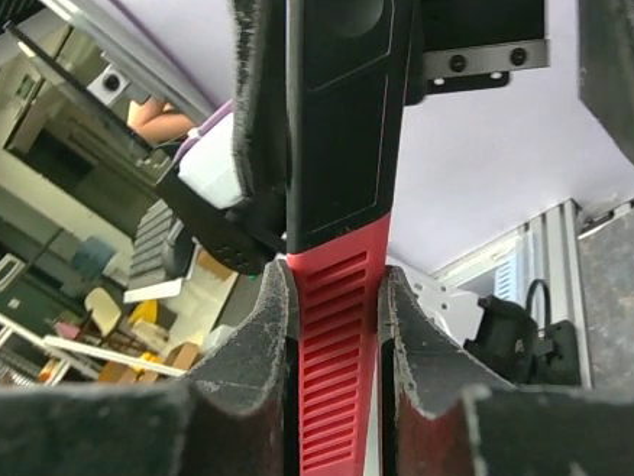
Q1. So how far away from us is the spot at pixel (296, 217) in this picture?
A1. 13.2 cm.

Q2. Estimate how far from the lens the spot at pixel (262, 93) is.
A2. 12.8 cm.

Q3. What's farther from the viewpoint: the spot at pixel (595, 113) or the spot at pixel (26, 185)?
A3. The spot at pixel (26, 185).

